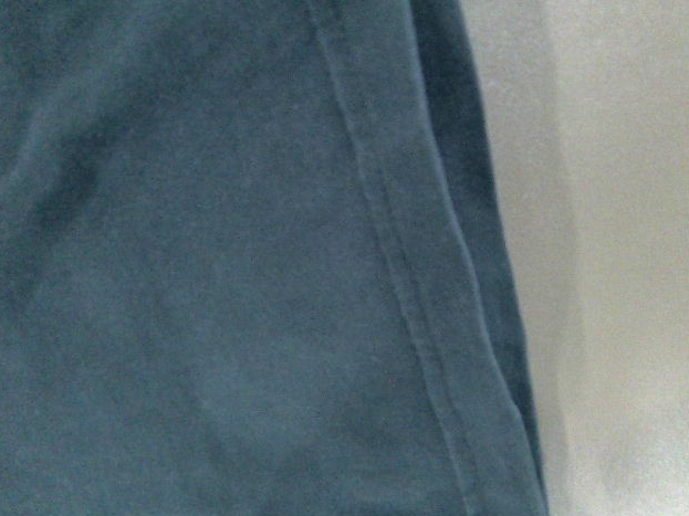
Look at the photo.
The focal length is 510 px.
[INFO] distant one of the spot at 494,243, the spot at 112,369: the spot at 112,369
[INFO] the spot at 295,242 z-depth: 131 millimetres
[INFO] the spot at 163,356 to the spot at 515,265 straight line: 101 millimetres
